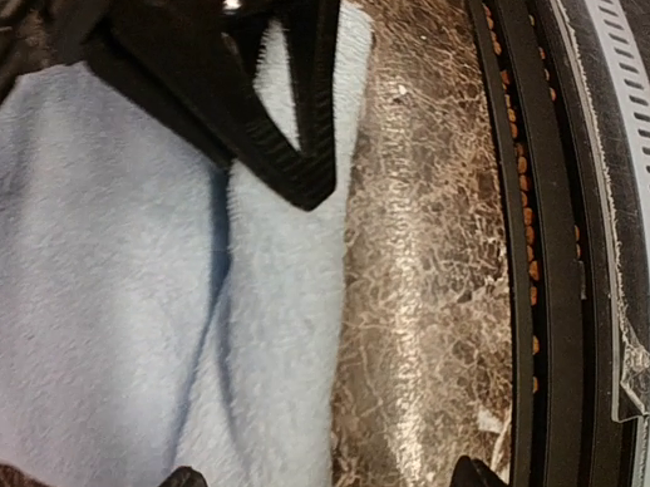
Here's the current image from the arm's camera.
Question: Which sits in front relative to the camera, point (x=628, y=334) or point (x=240, y=478)?
(a) point (x=628, y=334)
(b) point (x=240, y=478)
Answer: (b)

Question: Which sits in front relative to the camera, point (x=95, y=413) or point (x=569, y=232)?
(a) point (x=95, y=413)
(b) point (x=569, y=232)
Answer: (a)

Question: Which sits in front relative to the camera, point (x=149, y=280) or point (x=615, y=477)?
(a) point (x=615, y=477)
(b) point (x=149, y=280)
Answer: (b)

Question: Is point (x=72, y=97) in excess of 10 cm from the lens?
(a) No
(b) Yes
Answer: (b)

Question: Q: distance between point (x=628, y=334) and point (x=240, y=478)?
(a) 11.9 cm
(b) 27.8 cm
(c) 18.2 cm
Answer: (c)

Question: How far would I have to move to get from point (x=95, y=413) to point (x=149, y=280) in a straight line?
(a) 5.0 cm
(b) 3.2 cm
Answer: (a)

